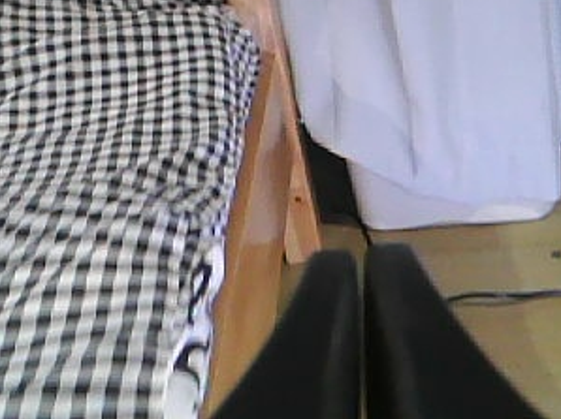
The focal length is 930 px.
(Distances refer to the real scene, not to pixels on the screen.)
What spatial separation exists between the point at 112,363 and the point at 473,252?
3.135 ft

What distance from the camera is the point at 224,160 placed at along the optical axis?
98.8cm

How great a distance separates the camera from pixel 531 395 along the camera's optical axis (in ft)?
4.25

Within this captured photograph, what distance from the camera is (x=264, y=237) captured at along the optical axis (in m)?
1.15

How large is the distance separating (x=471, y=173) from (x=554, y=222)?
19.1 centimetres

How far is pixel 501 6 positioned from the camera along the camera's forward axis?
1.35 metres

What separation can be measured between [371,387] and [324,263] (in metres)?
0.02

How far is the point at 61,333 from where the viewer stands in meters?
0.70

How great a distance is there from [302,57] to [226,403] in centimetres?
134.1

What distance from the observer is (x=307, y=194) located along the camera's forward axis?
4.917 feet

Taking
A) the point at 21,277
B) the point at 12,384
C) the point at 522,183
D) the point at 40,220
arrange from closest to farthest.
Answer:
1. the point at 12,384
2. the point at 21,277
3. the point at 40,220
4. the point at 522,183

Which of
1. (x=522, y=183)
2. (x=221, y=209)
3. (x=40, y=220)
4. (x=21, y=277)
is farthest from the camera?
(x=522, y=183)

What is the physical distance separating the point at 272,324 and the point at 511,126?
1.770ft

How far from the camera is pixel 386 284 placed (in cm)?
10.7

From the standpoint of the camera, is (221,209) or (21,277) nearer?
(21,277)

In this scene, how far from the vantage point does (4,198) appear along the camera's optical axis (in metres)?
0.90

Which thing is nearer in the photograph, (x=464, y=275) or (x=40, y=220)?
(x=40, y=220)

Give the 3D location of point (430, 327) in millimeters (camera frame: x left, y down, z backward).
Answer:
(-15, 12, -97)

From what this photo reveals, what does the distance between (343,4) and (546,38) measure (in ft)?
1.02

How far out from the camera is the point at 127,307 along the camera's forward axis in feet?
2.39

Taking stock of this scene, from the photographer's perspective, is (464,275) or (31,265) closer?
(31,265)

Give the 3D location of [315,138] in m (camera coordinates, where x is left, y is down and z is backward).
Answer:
(-0.053, -0.108, -1.426)

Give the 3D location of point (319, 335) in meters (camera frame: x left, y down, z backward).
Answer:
(-0.004, 0.012, -0.096)
